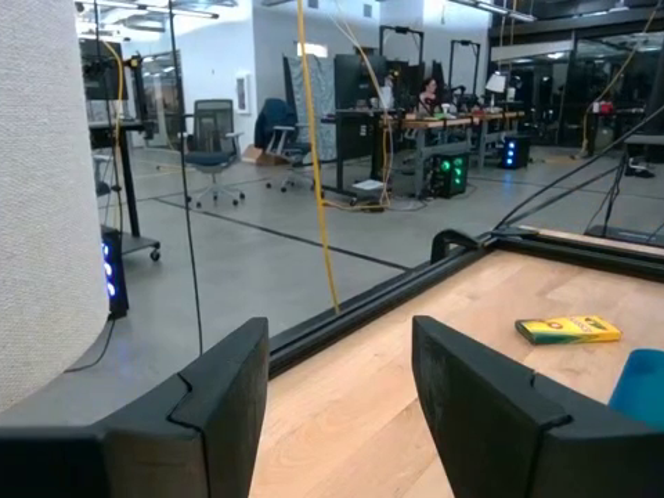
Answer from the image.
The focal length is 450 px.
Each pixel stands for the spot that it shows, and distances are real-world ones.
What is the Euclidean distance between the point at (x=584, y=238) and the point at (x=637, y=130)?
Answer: around 0.63 meters
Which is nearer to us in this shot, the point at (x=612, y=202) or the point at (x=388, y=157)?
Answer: the point at (x=612, y=202)
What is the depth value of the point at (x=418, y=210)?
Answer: around 4.33 meters
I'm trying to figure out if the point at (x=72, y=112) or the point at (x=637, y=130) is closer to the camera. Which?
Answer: the point at (x=72, y=112)
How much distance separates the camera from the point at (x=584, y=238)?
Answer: around 0.80 meters
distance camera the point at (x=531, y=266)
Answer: around 0.70 meters
